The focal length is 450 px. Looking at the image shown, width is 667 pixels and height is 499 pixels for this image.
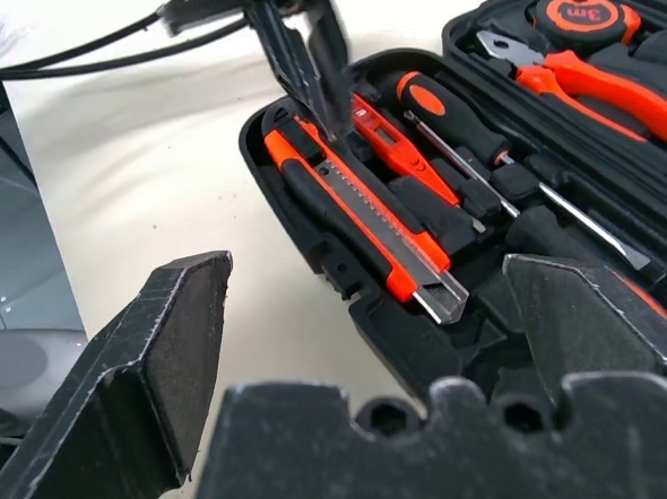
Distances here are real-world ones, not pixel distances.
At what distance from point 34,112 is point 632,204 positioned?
0.390 m

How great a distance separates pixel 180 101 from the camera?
32.1 centimetres

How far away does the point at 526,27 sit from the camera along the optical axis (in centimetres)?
29.6

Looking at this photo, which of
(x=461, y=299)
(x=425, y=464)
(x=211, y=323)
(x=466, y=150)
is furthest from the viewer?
(x=466, y=150)

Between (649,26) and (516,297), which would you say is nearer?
(516,297)

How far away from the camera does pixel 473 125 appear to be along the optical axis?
0.246m

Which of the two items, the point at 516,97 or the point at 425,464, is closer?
the point at 425,464

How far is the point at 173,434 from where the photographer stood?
0.065m

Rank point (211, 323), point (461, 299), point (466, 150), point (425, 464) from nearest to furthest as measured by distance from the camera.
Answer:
point (425, 464) → point (211, 323) → point (461, 299) → point (466, 150)

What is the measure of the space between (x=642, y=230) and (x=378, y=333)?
0.131m

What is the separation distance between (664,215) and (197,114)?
0.915 feet

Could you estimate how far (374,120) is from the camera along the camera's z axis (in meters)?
0.257

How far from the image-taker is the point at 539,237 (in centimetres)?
19.9

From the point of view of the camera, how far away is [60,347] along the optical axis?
0.385 metres

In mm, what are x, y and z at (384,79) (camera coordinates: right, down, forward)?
(33, -108, 284)

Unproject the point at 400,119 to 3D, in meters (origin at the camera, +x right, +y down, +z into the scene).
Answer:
(0.041, -0.079, 0.269)

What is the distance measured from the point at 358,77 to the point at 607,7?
0.567ft

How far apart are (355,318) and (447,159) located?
0.360 ft

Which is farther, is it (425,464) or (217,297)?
(217,297)

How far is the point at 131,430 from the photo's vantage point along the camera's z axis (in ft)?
0.198

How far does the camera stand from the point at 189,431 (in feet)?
0.232

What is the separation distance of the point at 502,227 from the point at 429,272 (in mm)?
51

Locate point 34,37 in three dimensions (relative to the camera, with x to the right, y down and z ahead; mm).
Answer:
(-261, -185, 392)
